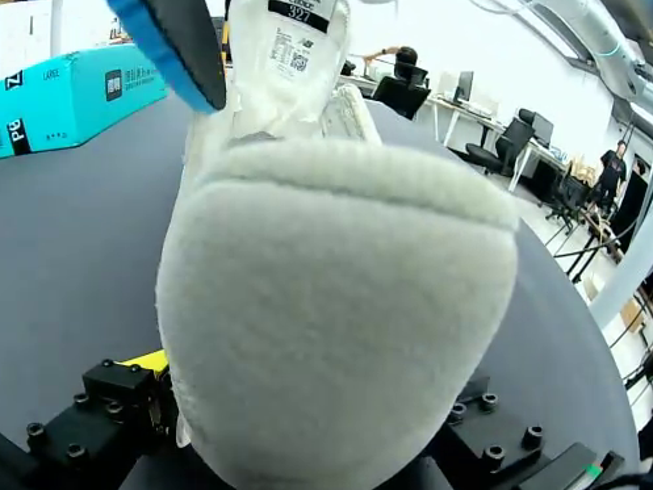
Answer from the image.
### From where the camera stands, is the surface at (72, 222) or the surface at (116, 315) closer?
the surface at (116, 315)

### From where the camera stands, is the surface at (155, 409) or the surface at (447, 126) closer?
the surface at (155, 409)

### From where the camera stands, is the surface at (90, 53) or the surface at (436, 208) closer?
the surface at (436, 208)

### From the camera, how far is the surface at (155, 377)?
0.063 m

